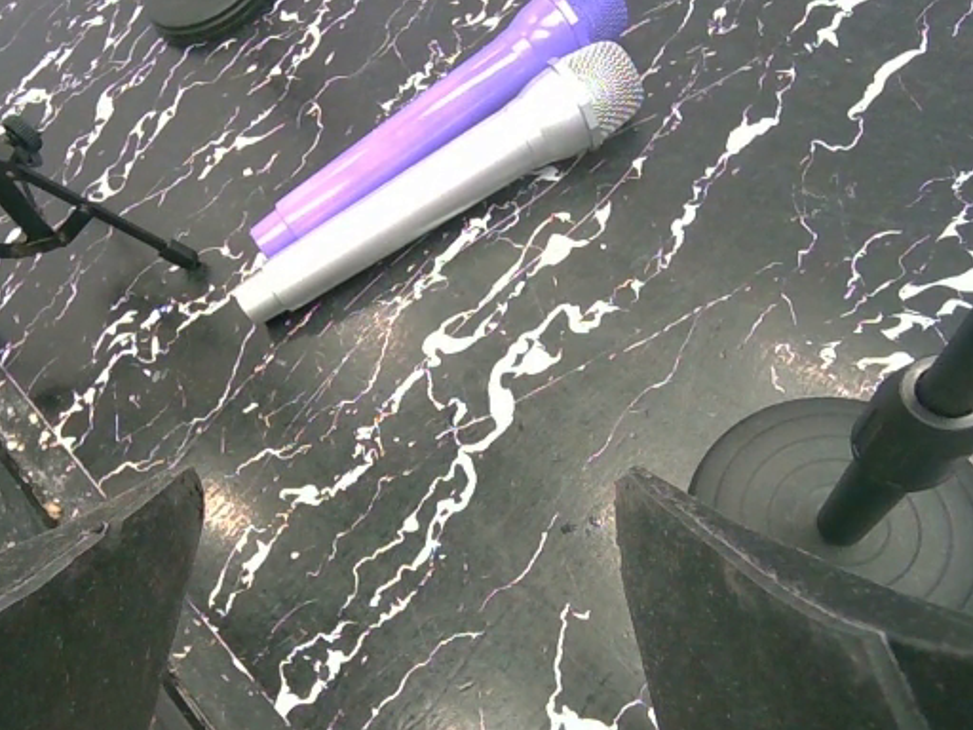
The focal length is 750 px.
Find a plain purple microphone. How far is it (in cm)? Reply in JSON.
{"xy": [572, 14], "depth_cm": 38.0}
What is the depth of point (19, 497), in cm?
43.4
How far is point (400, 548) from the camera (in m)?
0.346
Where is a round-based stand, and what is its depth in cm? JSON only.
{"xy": [939, 550], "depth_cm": 26.4}
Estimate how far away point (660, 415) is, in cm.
33.1
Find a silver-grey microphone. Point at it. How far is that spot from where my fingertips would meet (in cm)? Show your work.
Where the fingertips would meet: at (404, 487), depth ≈ 14.9 cm
Silver-grey microphone: at (590, 90), depth ≈ 35.8 cm
Ahead = object depth - fingertip depth = 35.8 - 14.9 = 20.9 cm
Right of the fingertips ≈ 8.8 cm
Down from the fingertips ≈ -16.3 cm
Total distance = √(ahead² + right² + down²) = √(20.9² + 8.8² + (-16.3)²) = 27.9 cm
